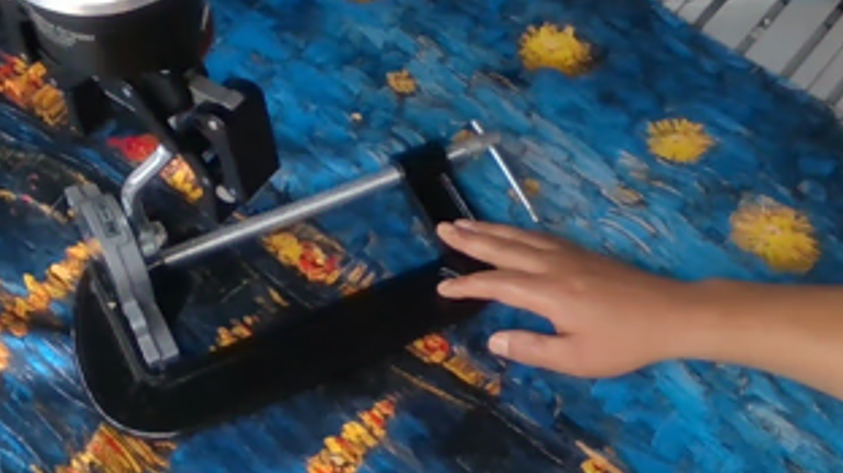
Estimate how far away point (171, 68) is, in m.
0.537
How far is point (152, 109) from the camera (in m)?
0.561
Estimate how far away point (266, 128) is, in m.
0.562
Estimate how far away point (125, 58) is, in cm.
51.9
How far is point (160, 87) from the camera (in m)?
0.550
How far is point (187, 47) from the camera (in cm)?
53.6
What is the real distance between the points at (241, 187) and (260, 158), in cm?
2.0
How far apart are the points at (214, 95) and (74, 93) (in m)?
0.119
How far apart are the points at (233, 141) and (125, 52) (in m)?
0.061
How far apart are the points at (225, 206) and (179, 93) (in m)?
0.082
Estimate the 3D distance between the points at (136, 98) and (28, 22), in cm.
8.0
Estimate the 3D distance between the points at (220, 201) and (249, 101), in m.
0.082
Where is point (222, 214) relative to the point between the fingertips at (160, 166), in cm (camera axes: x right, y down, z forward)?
3.5, 2.6, -2.4
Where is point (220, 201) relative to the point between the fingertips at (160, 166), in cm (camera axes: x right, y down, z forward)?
3.5, 2.0, -3.5
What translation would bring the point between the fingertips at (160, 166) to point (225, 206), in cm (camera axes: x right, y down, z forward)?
3.8, 2.3, -3.2
